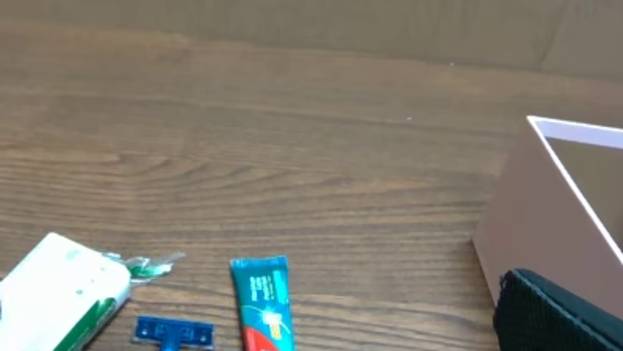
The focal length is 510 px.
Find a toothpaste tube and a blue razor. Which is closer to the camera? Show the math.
Toothpaste tube: pixel (259, 275), depth ≈ 29.9 cm
Blue razor: pixel (179, 334), depth ≈ 26.0 cm
Compare the depths: 26.0 < 29.9
Closer: blue razor
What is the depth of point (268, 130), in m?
0.452
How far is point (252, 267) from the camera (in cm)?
30.5
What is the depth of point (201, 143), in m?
0.424
